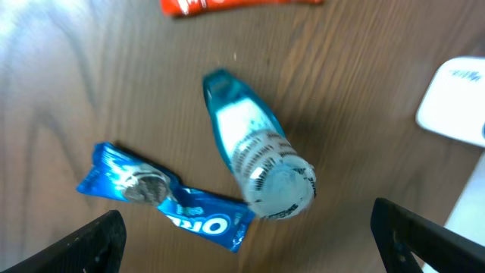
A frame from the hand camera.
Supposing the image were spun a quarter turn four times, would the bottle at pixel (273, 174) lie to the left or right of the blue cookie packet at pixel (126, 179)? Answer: right
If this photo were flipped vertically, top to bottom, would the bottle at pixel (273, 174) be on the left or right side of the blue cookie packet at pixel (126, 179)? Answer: right
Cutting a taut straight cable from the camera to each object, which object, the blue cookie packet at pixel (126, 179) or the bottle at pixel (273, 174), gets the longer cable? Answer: the blue cookie packet
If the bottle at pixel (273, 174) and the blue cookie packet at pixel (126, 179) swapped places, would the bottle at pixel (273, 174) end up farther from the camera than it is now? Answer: yes
